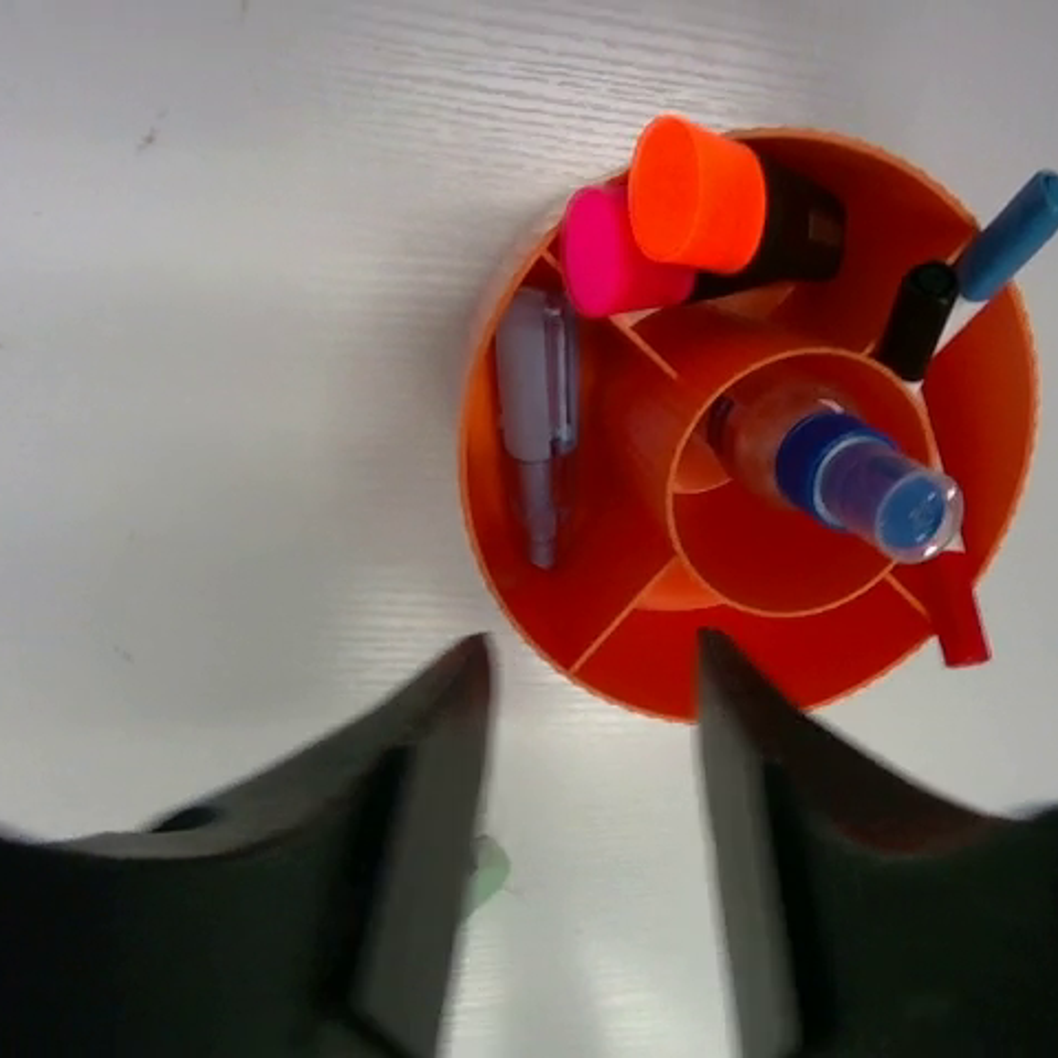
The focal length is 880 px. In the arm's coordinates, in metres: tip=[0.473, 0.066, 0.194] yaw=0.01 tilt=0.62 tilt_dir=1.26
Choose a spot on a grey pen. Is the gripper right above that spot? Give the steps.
Grey pen: at (536, 422)
Spot straight below the gripper: (520, 491)
Error right in the image ≈ 0.005 m
Error up in the image ≈ 0.022 m
Image right, in the arm's axes = (cos(yaw), sin(yaw)) = (cos(0.01), sin(0.01)) = (1.000, 0.010)
Image up, in the arm's axes = (-sin(yaw), cos(yaw)) = (-0.010, 1.000)
Move = error right * image right + error up * image up = 0.005 * (1.000, 0.010) + 0.022 * (-0.010, 1.000) = (0.005, 0.022) m
New position = tip + move = (0.473, 0.066) + (0.005, 0.022) = (0.478, 0.088) m
Length of the move = sqrt(0.005^2 + 0.022^2) = 0.023 m
Lined up (within 0.02 m)? 0.023 >= 0.02, so no
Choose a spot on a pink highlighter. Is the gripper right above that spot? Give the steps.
Pink highlighter: at (609, 247)
Spot straight below the gripper: (520, 491)
Error right in the image ≈ 0.015 m
Error up in the image ≈ 0.067 m
Image right, in the arm's axes = (cos(yaw), sin(yaw)) = (cos(0.01), sin(0.01)) = (1.000, 0.010)
Image up, in the arm's axes = (-sin(yaw), cos(yaw)) = (-0.010, 1.000)
Move = error right * image right + error up * image up = 0.015 * (1.000, 0.010) + 0.067 * (-0.010, 1.000) = (0.014, 0.067) m
New position = tip + move = (0.473, 0.066) + (0.014, 0.067) = (0.487, 0.133) m
Length of the move = sqrt(0.014^2 + 0.067^2) = 0.068 m
Lined up (within 0.02 m)? 0.068 >= 0.02, so no
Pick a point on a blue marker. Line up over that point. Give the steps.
Blue marker: at (1019, 236)
Spot straight below the gripper: (520, 491)
Error right in the image ≈ 0.109 m
Error up in the image ≈ 0.069 m
Image right, in the arm's axes = (cos(yaw), sin(yaw)) = (cos(0.01), sin(0.01)) = (1.000, 0.010)
Image up, in the arm's axes = (-sin(yaw), cos(yaw)) = (-0.010, 1.000)
Move = error right * image right + error up * image up = 0.109 * (1.000, 0.010) + 0.069 * (-0.010, 1.000) = (0.108, 0.070) m
New position = tip + move = (0.473, 0.066) + (0.108, 0.070) = (0.581, 0.136) m
Length of the move = sqrt(0.108^2 + 0.070^2) = 0.129 m
Lined up before the move (within 0.02 m)? 0.129 >= 0.02, so no
